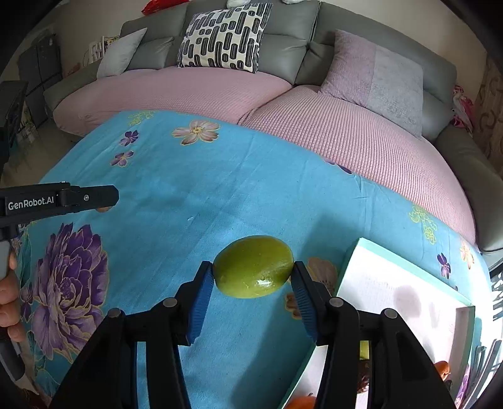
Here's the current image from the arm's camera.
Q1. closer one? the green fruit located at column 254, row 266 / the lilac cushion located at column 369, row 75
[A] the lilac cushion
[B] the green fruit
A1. B

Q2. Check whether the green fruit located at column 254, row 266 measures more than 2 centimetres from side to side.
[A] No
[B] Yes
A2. B

